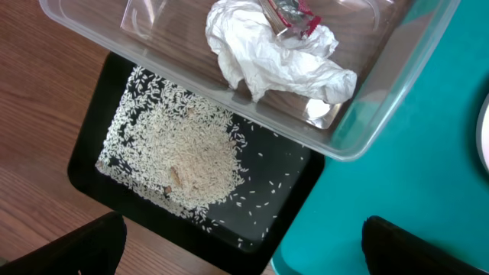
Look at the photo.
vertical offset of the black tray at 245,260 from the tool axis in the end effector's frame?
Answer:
21.1 centimeters down
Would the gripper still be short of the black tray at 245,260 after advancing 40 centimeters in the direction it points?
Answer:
no
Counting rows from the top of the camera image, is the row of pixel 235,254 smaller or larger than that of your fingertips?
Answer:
larger
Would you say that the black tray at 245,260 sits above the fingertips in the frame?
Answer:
no
